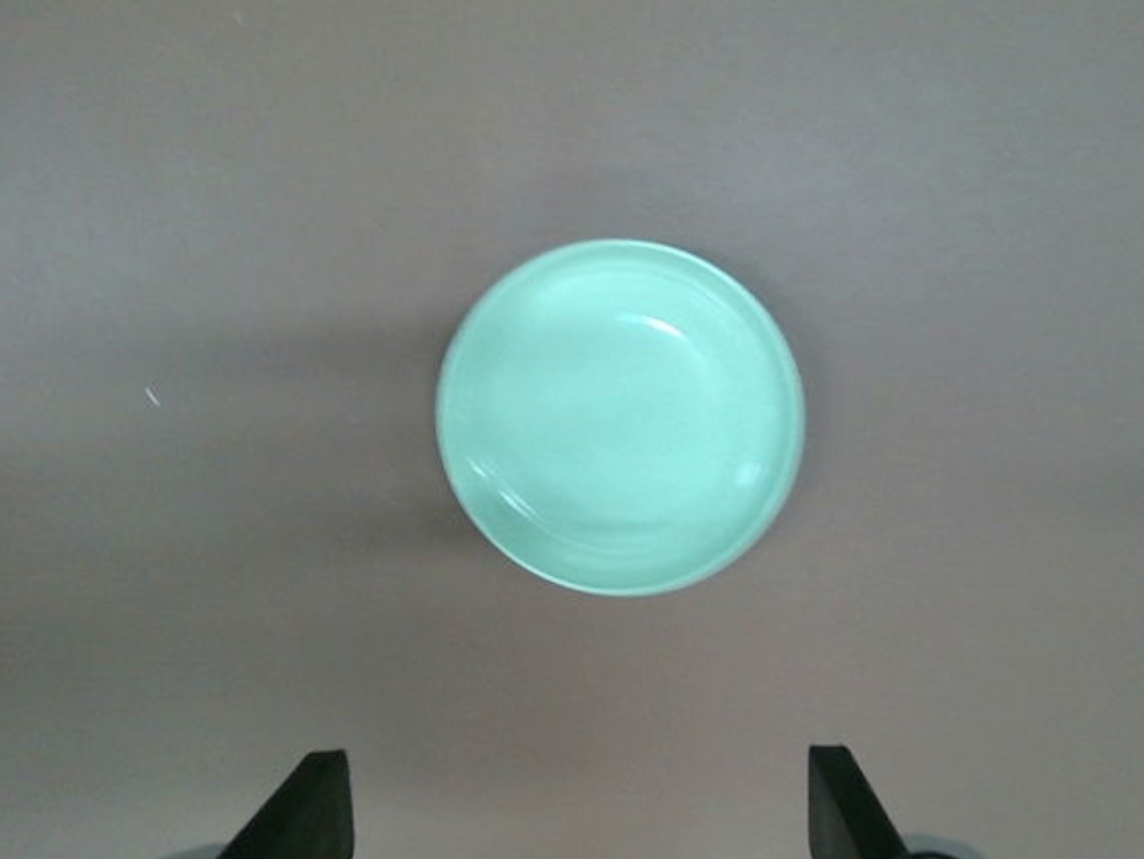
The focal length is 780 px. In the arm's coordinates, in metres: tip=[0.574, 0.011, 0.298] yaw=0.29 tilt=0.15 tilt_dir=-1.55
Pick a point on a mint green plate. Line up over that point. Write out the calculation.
Mint green plate: pixel (619, 420)
Going straight down, the gripper lands at: (626, 452)
Offset right in the picture ≈ -0.004 m
Offset up in the picture ≈ 0.019 m
Picture right, in the arm's axes = (cos(yaw), sin(yaw)) = (cos(0.29), sin(0.29)) = (0.958, 0.286)
Picture up, in the arm's axes = (-sin(yaw), cos(yaw)) = (-0.286, 0.958)
Move = offset right × picture right + offset up × picture up = -0.004 × (0.958, 0.286) + 0.019 × (-0.286, 0.958) = (-0.009, 0.017) m
New position = tip + move = (0.574, 0.011) + (-0.009, 0.017) = (0.565, 0.028) m
Length of the move = √((-0.009)² + 0.017²) = 0.019 m
Lined up already (within 0.02 m)? 0.019 < 0.02, so yes
